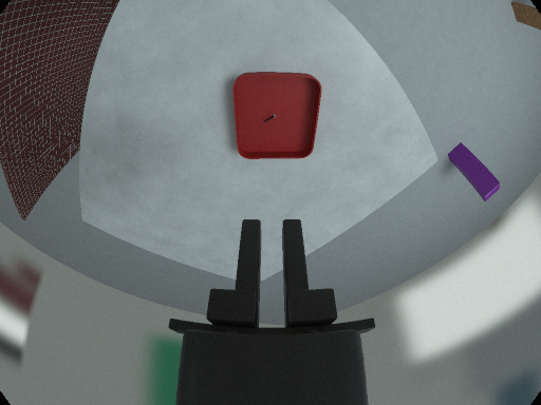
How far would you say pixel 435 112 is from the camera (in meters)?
0.982

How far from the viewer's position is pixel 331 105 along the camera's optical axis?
11.34 inches

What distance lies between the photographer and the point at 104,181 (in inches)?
14.04

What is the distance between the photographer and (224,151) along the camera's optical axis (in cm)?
33.9

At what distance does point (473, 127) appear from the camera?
1016 millimetres

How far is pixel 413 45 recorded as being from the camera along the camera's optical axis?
27.42 inches

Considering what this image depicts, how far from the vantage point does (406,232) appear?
6.595 ft

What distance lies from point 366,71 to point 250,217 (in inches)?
14.82

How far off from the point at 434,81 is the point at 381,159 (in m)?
1.144

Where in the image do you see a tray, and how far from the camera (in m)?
(285,105), 0.284 m

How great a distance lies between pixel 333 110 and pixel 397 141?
15.7 centimetres

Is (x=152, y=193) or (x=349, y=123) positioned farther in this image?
(x=152, y=193)

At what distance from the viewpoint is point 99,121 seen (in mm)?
260

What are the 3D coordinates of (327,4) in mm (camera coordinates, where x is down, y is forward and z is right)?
(-262, 173, 75)

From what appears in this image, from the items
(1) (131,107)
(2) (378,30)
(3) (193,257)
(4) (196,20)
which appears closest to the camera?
(4) (196,20)

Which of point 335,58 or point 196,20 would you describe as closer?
point 196,20

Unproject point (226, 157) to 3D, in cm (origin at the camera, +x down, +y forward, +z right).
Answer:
(-7.9, 34.9, -7.7)

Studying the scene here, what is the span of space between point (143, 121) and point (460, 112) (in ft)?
6.017
